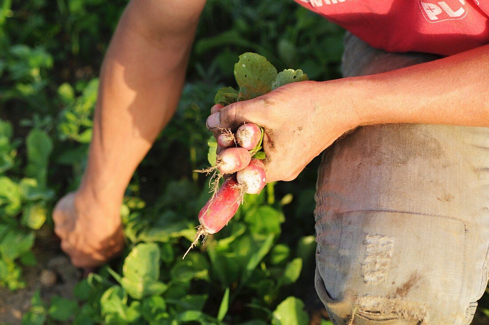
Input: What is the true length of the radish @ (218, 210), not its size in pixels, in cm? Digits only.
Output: 5.2
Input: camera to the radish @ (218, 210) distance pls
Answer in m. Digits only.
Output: 0.386
